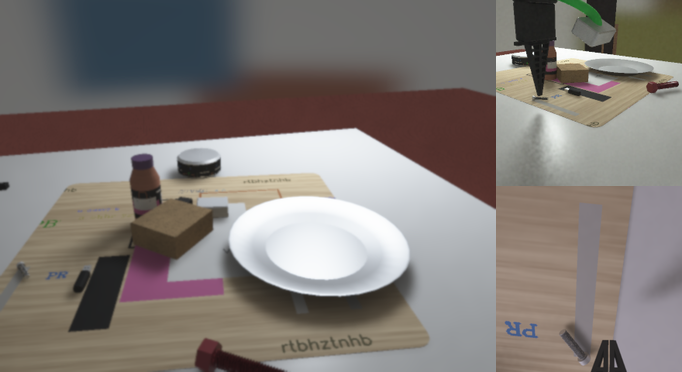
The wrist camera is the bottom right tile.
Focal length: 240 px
the surface at [517, 311] distance from lens: 0.177 metres
range to the surface at [638, 208]: 0.135 metres
the bolt at [575, 347] camera distance: 0.179 metres
the surface at [516, 332]/the surface at [521, 271] closer to camera: the surface at [521, 271]
